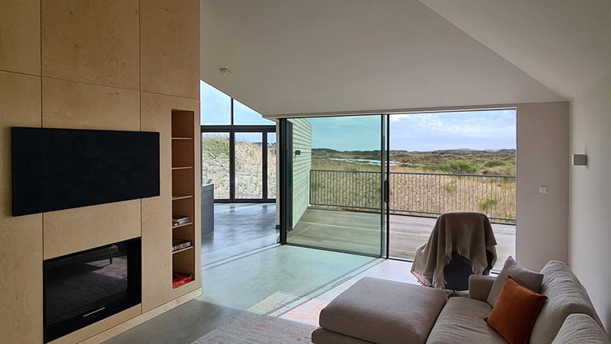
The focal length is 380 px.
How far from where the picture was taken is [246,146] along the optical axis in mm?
10664

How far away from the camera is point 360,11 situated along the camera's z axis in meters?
3.59

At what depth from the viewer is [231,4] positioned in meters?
3.84

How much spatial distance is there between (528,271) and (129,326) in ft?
10.6

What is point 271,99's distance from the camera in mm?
5910

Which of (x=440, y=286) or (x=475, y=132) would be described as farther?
(x=475, y=132)

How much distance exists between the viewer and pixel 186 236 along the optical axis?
13.9ft

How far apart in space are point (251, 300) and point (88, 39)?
2837 mm

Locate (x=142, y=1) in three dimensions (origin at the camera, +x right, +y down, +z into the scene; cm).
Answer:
(-145, -152, 344)

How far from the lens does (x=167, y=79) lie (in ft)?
12.2

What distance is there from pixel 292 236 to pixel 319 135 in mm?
1822

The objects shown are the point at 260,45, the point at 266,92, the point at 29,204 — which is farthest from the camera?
the point at 266,92

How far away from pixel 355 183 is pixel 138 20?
12.3ft

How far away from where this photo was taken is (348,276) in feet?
16.1

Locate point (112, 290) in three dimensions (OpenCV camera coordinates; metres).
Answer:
(-1.69, 1.03, 3.37)

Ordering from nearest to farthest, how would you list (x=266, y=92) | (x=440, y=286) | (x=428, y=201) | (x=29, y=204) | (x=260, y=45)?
(x=29, y=204), (x=440, y=286), (x=260, y=45), (x=266, y=92), (x=428, y=201)

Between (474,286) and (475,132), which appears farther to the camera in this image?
(475,132)

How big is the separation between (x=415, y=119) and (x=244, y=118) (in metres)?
4.68

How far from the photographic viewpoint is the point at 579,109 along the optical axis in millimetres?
3645

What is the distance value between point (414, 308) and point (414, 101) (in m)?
3.01

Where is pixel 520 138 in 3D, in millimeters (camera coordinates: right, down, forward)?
(2564, -400, 4590)

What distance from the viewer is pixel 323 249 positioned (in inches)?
248

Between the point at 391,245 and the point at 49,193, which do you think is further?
the point at 391,245
